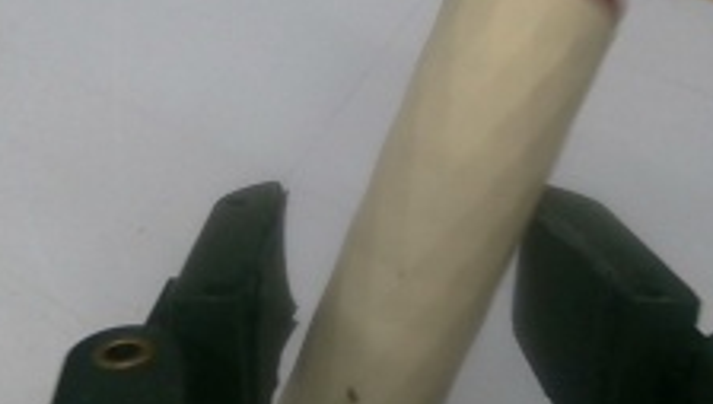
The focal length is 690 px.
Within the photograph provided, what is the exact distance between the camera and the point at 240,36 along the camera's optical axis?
246 millimetres

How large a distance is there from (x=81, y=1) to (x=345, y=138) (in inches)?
4.55

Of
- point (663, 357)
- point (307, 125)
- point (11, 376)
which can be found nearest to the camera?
point (663, 357)

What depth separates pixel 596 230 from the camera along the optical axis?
0.087 meters

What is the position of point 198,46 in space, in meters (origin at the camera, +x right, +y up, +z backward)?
(-0.055, 0.054, -0.242)

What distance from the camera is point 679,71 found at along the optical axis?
0.242m

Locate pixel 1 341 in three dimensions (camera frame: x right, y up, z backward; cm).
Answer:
(-9.3, -3.7, -17.9)

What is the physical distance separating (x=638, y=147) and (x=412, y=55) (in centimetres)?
8.1

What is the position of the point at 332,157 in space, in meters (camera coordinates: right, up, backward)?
(-0.007, 0.014, -0.217)

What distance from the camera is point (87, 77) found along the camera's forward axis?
0.232 m

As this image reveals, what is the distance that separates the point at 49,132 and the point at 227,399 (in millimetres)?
172

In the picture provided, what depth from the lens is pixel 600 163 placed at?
218mm

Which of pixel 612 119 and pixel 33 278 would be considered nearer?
pixel 33 278

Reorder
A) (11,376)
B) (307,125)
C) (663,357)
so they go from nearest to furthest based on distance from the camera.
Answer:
1. (663,357)
2. (11,376)
3. (307,125)

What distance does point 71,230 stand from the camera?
0.199 metres

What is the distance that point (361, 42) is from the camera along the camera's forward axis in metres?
0.245

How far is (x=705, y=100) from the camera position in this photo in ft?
0.771

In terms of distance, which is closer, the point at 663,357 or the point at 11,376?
the point at 663,357

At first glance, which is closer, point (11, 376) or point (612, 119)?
point (11, 376)

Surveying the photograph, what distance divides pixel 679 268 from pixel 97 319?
0.534ft

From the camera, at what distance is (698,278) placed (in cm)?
19.7

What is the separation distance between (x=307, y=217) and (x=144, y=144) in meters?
0.058

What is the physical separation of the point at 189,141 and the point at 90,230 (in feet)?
0.136
